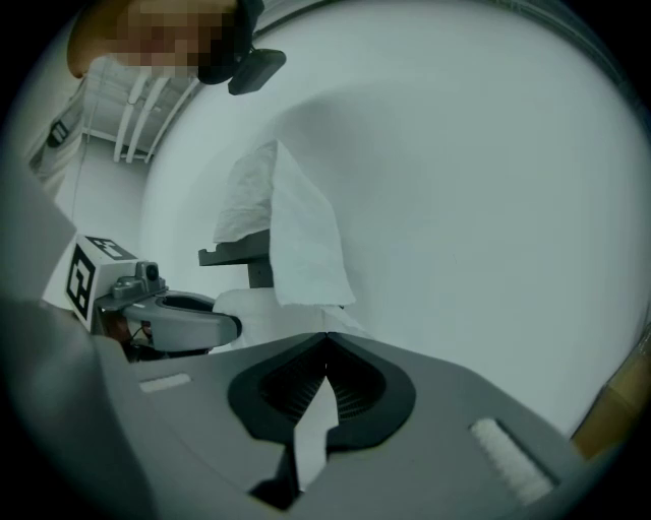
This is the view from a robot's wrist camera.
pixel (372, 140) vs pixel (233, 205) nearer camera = Pixel (233, 205).
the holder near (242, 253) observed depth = 13.2 cm.
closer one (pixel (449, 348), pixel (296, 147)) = Pixel (449, 348).
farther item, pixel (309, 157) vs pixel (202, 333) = Pixel (309, 157).
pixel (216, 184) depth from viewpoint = 30.2 cm.
